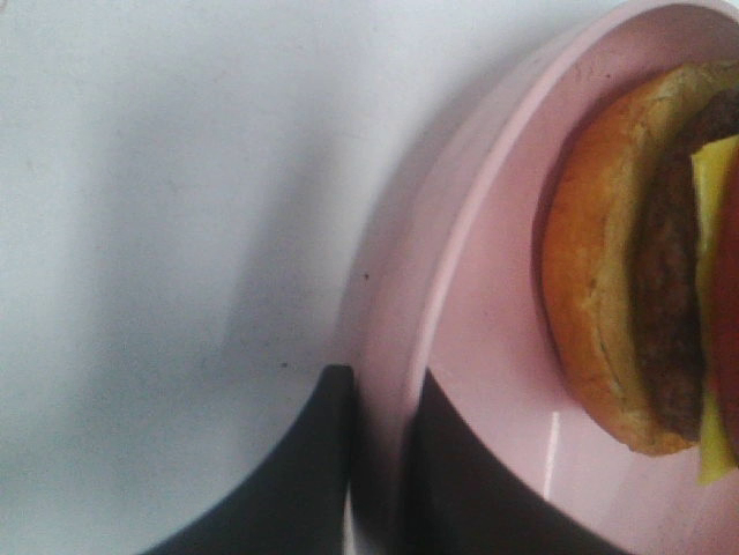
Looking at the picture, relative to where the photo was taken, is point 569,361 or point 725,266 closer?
point 725,266

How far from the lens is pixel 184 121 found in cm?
11.3

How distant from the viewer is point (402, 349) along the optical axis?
0.100 meters

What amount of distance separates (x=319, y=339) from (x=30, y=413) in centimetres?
5.8

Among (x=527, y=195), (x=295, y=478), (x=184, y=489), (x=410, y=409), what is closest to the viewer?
(x=295, y=478)

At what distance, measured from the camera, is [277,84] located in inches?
4.81

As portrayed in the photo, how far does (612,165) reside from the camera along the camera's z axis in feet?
0.444

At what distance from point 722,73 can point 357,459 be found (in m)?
0.123

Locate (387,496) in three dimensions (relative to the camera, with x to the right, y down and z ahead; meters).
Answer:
(0.003, 0.039, 0.093)

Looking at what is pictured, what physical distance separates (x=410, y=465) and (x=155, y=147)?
7.4cm

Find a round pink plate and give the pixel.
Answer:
(485, 348)

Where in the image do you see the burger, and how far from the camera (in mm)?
[629,290], 135 mm

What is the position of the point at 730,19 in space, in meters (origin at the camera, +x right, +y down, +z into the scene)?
(0.085, -0.055, 0.136)

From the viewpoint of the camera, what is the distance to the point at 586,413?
168mm

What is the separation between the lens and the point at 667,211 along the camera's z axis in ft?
0.421

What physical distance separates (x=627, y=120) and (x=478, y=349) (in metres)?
0.065

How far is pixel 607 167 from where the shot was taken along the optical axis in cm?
13.6

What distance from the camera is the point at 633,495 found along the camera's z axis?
0.579 ft

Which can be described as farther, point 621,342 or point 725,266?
point 621,342
